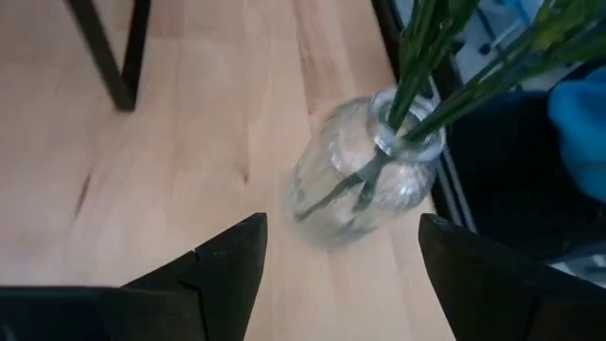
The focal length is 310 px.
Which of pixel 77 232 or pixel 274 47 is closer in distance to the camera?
pixel 77 232

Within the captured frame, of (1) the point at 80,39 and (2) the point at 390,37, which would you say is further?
(2) the point at 390,37

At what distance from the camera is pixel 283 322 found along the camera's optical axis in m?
0.171

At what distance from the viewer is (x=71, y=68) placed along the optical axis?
19.6cm

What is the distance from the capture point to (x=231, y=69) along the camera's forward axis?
236 mm

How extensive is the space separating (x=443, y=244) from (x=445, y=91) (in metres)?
0.213

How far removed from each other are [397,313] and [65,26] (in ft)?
0.965

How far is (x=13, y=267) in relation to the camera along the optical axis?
0.143 metres

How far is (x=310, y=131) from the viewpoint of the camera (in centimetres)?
23.5

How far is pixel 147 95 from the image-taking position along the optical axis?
0.204 meters

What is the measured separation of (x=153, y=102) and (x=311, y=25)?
0.540 feet

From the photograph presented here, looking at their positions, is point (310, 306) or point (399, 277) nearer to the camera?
point (310, 306)

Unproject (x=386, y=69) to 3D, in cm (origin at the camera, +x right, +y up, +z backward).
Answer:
(7.9, 10.1, -29.8)

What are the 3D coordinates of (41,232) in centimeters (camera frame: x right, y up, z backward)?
(-13.3, -3.0, -15.3)

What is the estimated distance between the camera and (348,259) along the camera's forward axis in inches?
7.90

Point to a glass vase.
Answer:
(365, 170)

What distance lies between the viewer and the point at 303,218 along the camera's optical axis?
0.183m

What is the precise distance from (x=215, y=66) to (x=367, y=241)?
0.562ft
